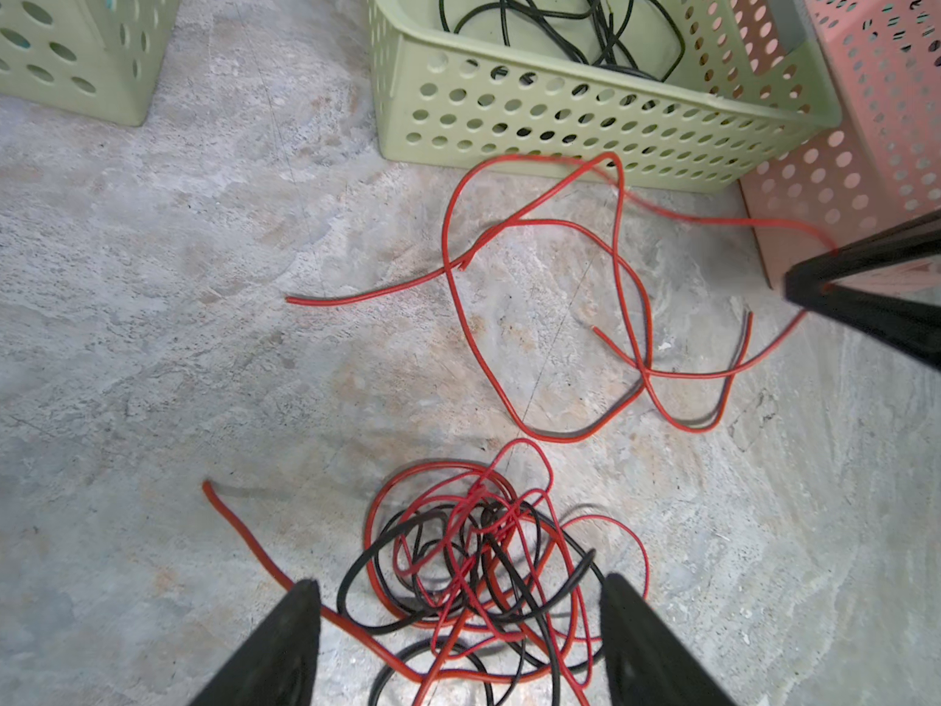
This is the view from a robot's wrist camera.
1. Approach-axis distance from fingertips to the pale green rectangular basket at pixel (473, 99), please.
169 mm
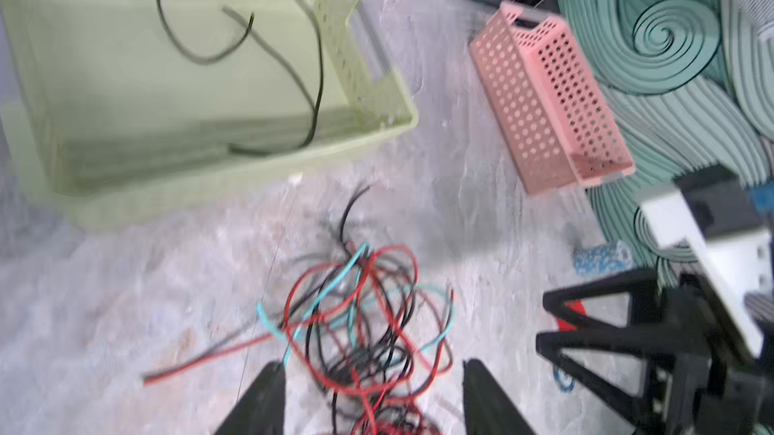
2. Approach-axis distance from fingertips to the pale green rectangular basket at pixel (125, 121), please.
209 mm
